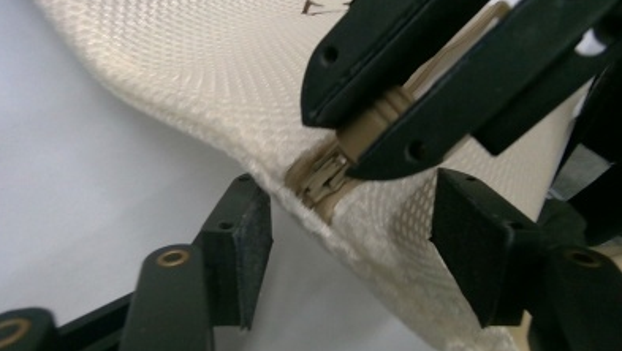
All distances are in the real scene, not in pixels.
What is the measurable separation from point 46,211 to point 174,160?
4.4cm

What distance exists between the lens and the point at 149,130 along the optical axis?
5.55 inches

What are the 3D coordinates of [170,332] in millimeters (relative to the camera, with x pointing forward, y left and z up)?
(46, 19, -21)

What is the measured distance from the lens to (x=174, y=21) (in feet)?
0.469

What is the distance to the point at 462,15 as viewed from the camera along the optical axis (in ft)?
0.201

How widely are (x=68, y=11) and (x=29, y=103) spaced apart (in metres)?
0.045

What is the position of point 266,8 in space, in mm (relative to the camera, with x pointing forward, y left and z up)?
(188, 24, 91)

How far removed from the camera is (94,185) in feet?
0.405

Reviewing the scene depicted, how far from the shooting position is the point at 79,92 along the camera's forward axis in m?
0.140

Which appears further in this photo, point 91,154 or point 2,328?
point 91,154

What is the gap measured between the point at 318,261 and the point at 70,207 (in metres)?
0.090

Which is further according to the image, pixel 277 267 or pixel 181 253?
pixel 277 267

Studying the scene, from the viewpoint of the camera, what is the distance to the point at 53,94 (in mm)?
136

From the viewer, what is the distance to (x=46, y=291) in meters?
0.103

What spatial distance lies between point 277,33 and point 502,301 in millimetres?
153

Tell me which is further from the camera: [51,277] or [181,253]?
[51,277]

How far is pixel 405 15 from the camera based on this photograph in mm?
51
